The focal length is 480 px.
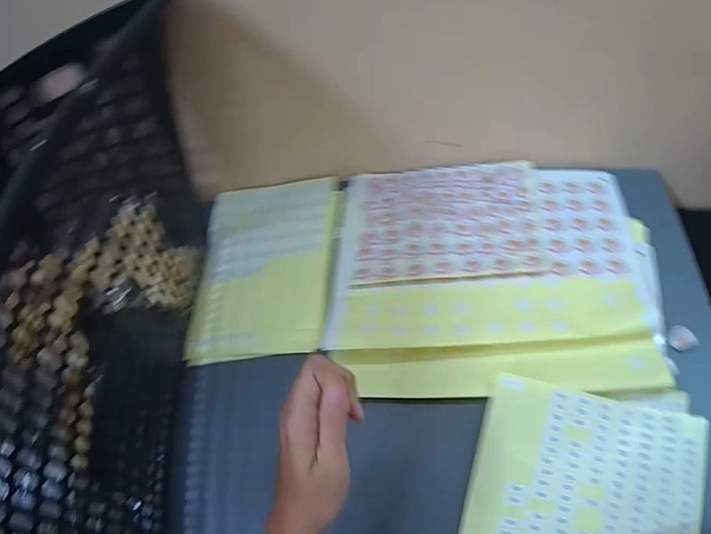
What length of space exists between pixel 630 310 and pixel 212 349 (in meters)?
0.44

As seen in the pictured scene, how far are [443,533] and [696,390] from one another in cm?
27.8

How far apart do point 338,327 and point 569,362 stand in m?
0.23

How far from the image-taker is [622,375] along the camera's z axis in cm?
38.2

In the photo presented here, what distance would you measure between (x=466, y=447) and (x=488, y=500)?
5.0 cm

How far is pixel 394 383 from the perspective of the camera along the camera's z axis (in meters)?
0.42

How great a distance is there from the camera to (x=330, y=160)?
605mm

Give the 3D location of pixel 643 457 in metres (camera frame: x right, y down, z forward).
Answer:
(0.245, 0.168, 0.344)

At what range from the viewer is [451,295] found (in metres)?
0.47

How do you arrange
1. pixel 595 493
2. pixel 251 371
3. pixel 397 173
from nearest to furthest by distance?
pixel 595 493
pixel 251 371
pixel 397 173

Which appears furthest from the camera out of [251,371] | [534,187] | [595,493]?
[534,187]

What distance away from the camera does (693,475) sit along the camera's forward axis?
0.32m

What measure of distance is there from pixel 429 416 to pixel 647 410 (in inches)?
7.94

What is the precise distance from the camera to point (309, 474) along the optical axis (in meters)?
0.28

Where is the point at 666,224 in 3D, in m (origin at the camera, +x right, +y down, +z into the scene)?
(0.362, -0.060, 0.486)

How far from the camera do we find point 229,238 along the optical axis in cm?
60.5

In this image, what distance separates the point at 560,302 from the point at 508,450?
0.511ft

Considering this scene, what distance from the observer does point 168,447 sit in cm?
46.4

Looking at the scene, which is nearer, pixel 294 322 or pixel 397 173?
pixel 294 322

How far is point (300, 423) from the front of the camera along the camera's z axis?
11.28 inches

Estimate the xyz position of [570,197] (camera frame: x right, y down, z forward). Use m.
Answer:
(0.248, -0.087, 0.525)

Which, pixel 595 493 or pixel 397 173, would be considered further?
pixel 397 173
